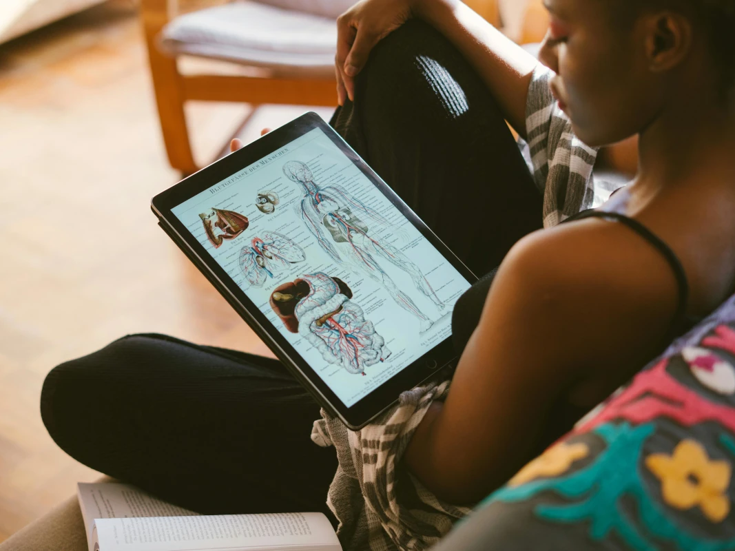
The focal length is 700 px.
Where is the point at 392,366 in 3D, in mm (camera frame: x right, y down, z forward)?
(25, 89, 684)

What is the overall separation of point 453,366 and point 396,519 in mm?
159

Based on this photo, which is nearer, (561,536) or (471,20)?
(561,536)

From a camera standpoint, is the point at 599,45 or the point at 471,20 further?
the point at 471,20

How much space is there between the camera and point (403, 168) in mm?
902

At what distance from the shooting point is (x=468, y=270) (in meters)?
0.76

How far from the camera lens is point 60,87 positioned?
2288 mm

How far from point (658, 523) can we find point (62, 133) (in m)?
2.10

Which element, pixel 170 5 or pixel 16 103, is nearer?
pixel 170 5

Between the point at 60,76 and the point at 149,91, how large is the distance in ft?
1.07

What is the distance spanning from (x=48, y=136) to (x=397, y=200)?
1654 millimetres

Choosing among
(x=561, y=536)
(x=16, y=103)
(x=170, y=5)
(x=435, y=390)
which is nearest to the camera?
(x=561, y=536)

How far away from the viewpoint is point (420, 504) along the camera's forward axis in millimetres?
670

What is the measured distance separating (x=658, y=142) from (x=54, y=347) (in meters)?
1.35

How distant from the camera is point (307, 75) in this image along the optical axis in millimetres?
1649

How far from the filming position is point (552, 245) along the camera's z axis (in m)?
0.49

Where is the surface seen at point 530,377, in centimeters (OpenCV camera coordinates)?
(13, 8, 54)

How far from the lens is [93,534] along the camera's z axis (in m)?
0.66

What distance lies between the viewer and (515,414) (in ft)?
1.85

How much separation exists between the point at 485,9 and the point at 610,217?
1.48m

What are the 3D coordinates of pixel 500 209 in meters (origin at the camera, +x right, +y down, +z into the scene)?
(0.16, -0.08, 0.86)

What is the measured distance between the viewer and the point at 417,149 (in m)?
0.88

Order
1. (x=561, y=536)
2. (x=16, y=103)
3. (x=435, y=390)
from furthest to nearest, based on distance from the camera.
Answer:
(x=16, y=103) → (x=435, y=390) → (x=561, y=536)
